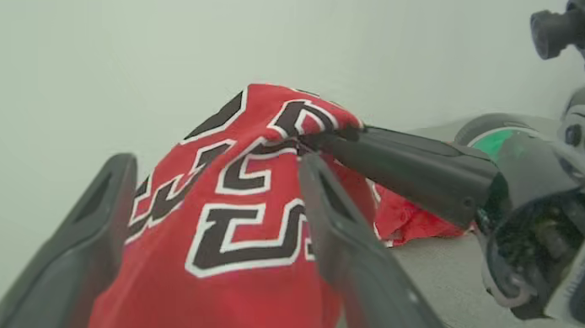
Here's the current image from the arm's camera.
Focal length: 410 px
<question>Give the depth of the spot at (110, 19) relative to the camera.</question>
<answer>50.7 cm</answer>
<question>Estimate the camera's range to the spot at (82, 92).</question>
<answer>51.0 cm</answer>
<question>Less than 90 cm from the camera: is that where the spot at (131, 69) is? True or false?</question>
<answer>true</answer>
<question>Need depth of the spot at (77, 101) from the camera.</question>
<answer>50.8 cm</answer>
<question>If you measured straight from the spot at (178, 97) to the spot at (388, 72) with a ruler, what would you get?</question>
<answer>52.1 cm</answer>
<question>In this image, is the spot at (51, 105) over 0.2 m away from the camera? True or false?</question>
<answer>true</answer>
